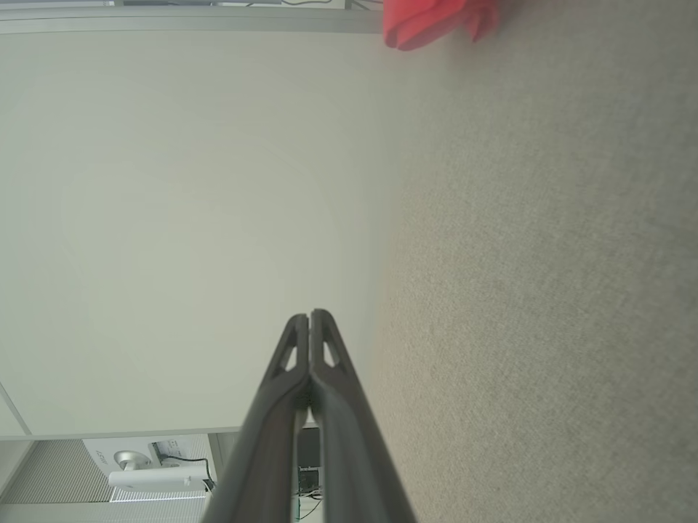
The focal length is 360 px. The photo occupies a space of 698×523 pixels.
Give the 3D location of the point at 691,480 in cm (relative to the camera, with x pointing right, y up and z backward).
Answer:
(10.4, -6.6, -11.0)

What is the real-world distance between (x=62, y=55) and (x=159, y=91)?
0.14m

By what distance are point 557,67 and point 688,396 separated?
137mm

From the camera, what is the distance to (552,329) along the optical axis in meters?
0.16

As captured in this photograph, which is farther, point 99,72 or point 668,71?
point 99,72

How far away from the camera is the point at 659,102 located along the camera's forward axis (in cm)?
12.8

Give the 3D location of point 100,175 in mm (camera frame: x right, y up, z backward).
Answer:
(-395, 139, -538)

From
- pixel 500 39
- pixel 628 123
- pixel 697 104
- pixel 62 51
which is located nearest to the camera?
pixel 697 104

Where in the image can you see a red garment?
(435,20)

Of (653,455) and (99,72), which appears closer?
(653,455)

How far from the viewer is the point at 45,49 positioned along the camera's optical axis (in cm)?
46.4

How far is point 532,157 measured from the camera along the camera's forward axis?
0.596 ft

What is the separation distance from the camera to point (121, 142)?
52.4 cm

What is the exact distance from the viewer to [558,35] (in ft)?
0.56

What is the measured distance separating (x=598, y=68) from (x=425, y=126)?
0.16m

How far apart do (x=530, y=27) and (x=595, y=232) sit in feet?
0.35

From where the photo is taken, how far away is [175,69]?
508 mm

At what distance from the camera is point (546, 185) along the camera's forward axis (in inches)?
6.76
